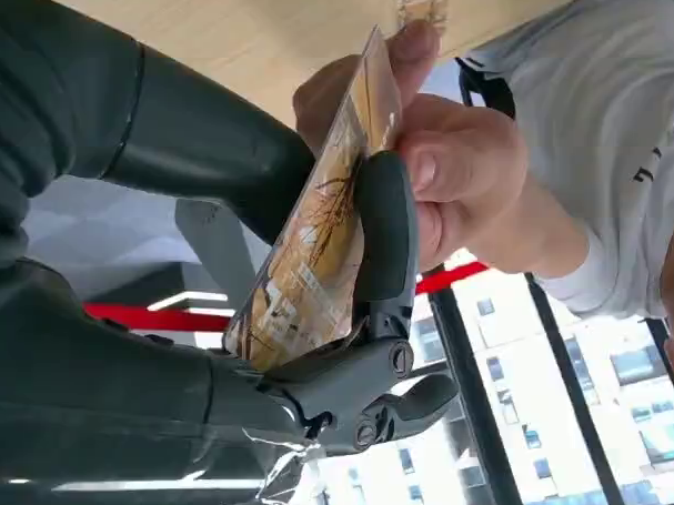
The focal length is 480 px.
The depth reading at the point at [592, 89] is 29.5 inches.
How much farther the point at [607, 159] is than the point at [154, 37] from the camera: 12.0 inches.
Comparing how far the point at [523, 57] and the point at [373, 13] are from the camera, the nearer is the point at [373, 13].
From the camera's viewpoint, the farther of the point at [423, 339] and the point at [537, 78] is the point at [423, 339].
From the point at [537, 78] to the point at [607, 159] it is 7.8 inches.
